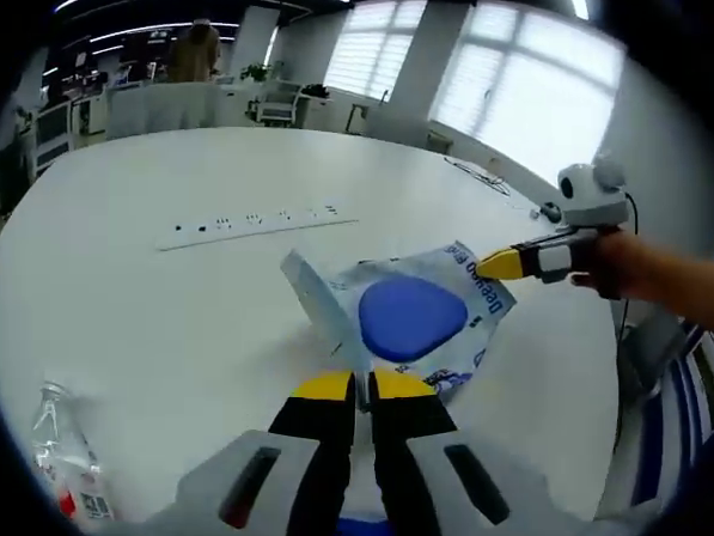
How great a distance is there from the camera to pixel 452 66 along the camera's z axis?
1885 millimetres

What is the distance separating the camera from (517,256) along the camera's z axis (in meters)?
0.202

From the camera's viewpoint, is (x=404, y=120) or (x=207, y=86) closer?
(x=207, y=86)

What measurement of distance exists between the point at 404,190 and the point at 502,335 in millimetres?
406

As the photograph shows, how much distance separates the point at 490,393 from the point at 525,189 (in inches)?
86.04

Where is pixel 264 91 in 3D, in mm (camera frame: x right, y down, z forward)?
(-1120, -2091, 2321)

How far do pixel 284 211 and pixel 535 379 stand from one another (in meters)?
0.408

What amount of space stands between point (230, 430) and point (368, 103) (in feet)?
11.641

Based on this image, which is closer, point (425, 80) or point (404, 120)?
point (404, 120)

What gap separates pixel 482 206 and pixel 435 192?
19.2 centimetres

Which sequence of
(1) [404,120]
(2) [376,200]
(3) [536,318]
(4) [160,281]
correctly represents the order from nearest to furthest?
(4) [160,281] → (3) [536,318] → (2) [376,200] → (1) [404,120]

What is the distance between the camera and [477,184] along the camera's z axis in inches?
38.73

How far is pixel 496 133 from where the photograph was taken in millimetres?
1826

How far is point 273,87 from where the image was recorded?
2322 mm

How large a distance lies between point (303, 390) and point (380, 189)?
487 millimetres

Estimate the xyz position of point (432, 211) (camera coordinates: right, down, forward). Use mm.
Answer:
(163, -122, 518)

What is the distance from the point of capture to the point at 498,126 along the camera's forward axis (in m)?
1.793

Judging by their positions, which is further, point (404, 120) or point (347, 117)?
point (347, 117)

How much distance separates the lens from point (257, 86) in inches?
89.07

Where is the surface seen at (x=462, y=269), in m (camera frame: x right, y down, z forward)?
(0.102, 0.002, 0.230)

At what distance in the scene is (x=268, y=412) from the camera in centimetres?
14.7

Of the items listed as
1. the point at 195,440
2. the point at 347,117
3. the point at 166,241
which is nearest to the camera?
the point at 195,440

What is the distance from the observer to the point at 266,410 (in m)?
0.148
